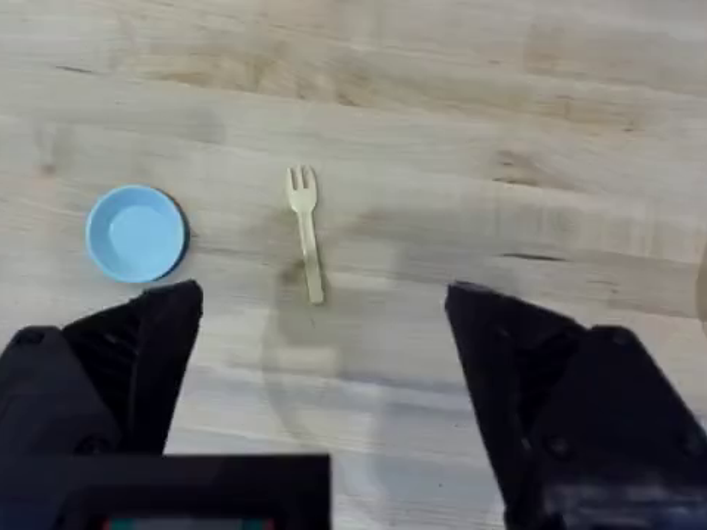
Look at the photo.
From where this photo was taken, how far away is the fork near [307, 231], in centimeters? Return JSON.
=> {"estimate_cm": 44}
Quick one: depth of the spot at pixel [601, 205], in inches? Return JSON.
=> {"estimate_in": 18}
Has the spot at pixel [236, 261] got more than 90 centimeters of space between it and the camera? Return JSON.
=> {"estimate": false}
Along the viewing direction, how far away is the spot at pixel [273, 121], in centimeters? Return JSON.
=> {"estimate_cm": 44}
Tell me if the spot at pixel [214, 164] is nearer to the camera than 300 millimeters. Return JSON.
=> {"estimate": false}
